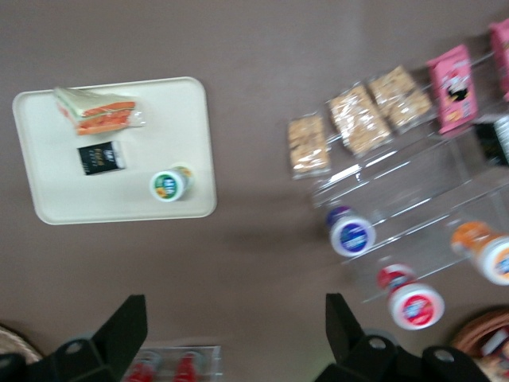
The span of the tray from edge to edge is 26.8 cm.
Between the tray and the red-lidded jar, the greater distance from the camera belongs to the tray.
